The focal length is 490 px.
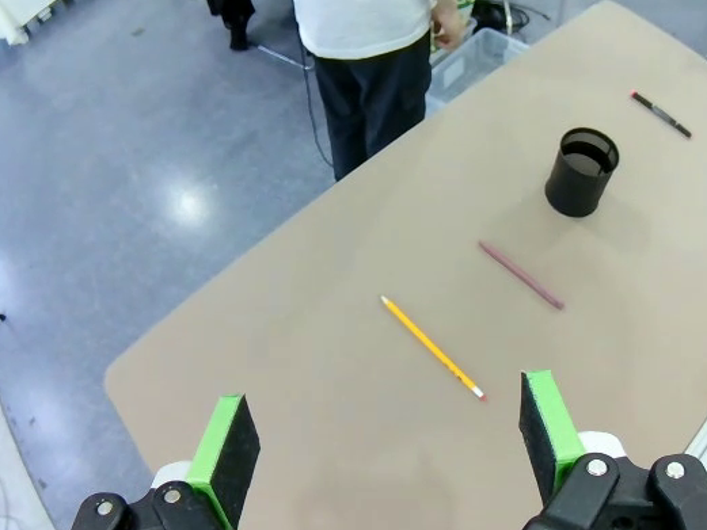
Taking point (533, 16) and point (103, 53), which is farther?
point (103, 53)

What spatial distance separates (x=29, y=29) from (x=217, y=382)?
3945mm

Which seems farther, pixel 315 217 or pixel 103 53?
pixel 103 53

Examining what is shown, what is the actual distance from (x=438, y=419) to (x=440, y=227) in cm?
26.1

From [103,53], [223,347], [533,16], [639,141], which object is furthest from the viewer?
[103,53]

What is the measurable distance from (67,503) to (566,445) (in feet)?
6.282

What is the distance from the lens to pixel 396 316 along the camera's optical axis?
0.617 m

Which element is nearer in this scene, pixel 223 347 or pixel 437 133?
pixel 223 347

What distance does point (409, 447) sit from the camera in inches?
21.34

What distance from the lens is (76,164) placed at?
2.161m

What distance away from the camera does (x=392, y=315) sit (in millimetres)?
618

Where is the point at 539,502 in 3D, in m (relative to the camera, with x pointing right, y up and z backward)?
(0.210, -0.273, -0.491)

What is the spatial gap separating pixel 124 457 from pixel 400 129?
4.598ft

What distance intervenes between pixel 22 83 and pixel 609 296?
3523mm

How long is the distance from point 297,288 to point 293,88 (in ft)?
5.648

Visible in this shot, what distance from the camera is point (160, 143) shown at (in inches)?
83.51

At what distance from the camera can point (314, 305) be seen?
63.9 cm

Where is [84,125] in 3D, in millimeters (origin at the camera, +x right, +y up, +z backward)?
(-1435, 733, -2281)

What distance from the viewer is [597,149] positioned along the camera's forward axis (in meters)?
0.602

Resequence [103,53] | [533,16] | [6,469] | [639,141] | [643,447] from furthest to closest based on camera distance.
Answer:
1. [103,53]
2. [533,16]
3. [6,469]
4. [639,141]
5. [643,447]

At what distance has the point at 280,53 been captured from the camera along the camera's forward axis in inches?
89.37

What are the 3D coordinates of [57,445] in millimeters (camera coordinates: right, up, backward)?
(-1123, -677, -1542)

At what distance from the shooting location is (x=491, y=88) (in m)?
0.771
